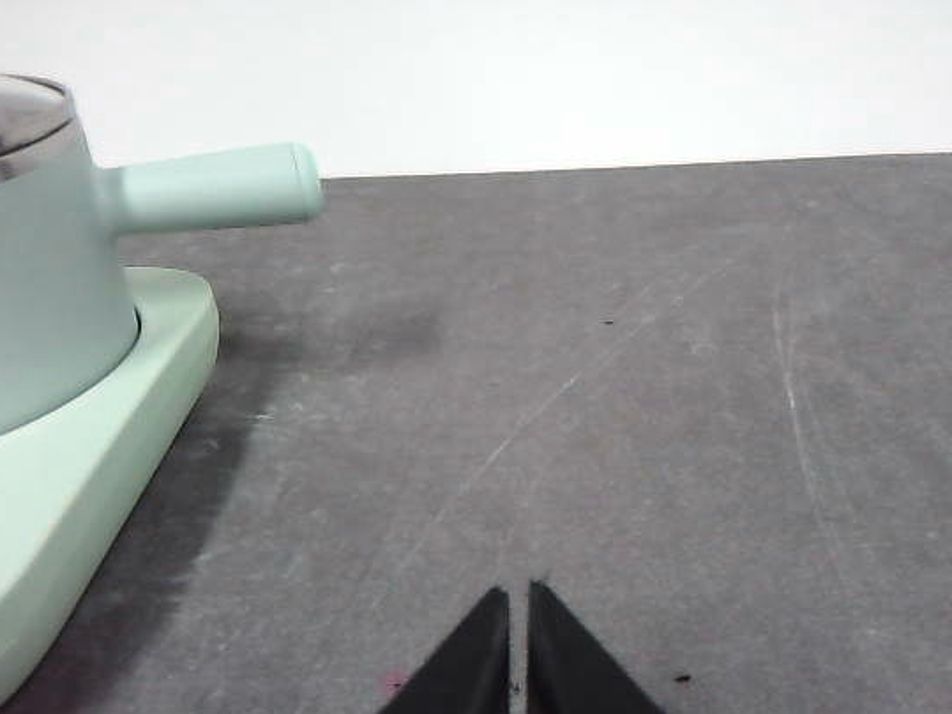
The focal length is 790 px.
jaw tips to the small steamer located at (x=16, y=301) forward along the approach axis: 0.159 m.
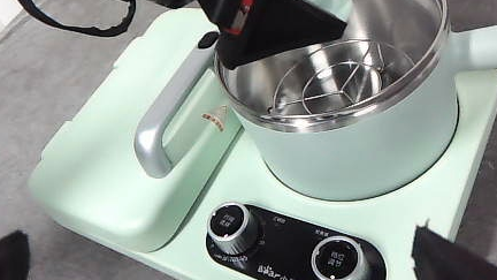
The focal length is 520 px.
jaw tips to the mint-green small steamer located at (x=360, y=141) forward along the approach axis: 0.189 m.
